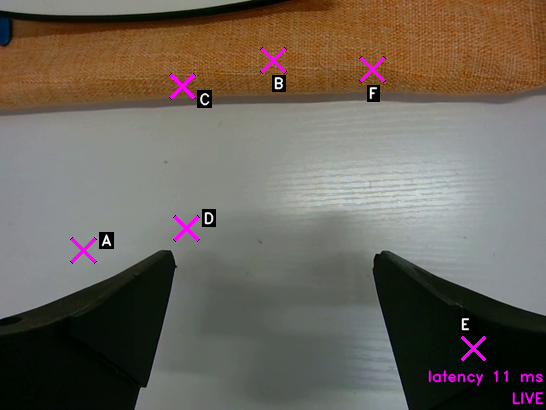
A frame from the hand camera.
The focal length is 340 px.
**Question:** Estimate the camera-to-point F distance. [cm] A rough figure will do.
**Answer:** 17 centimeters

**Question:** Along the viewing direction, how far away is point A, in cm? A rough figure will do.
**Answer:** 21 centimeters

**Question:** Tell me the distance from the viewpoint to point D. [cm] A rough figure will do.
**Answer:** 21 centimeters

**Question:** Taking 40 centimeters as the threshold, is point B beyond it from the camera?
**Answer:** No

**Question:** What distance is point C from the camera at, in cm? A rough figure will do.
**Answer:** 19 centimeters

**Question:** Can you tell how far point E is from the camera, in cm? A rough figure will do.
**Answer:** 8 centimeters

